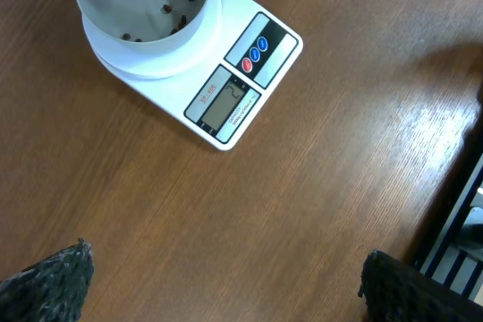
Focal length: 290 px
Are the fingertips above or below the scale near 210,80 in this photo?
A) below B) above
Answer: A
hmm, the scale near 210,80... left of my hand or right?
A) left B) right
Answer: A
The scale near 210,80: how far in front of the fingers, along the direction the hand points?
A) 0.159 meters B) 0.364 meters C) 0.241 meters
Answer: C
